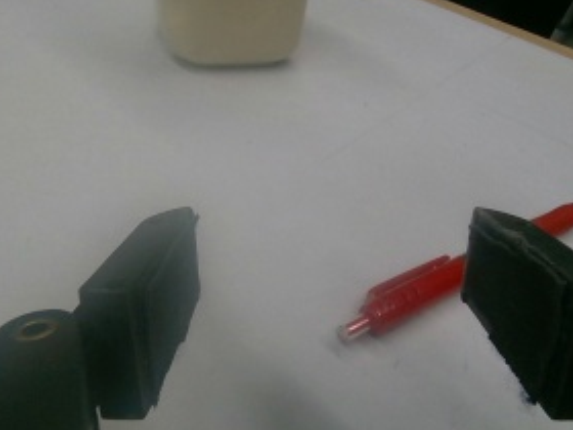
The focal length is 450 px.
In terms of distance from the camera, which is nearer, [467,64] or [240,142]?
[240,142]

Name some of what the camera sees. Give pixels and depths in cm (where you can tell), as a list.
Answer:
- cup (234,19): 24.4 cm
- pen (457,275)

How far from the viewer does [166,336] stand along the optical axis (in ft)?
0.265

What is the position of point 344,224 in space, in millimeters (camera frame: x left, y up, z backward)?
(-24, -4, -185)

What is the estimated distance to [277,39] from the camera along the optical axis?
261mm

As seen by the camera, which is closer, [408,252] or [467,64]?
[408,252]

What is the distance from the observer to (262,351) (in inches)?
5.42

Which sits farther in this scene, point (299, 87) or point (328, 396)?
point (299, 87)

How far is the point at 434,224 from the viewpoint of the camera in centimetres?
19.2

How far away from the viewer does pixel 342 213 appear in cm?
18.8

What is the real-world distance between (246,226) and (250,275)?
25 millimetres

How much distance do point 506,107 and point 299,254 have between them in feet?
0.645

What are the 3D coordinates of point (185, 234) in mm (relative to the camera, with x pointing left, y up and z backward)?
(20, -4, -89)

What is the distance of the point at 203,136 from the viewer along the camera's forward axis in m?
0.216

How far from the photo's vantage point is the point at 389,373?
13.8 cm

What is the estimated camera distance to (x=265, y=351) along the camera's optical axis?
138mm

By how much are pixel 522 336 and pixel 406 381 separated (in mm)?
64

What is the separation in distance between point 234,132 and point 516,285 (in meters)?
0.166
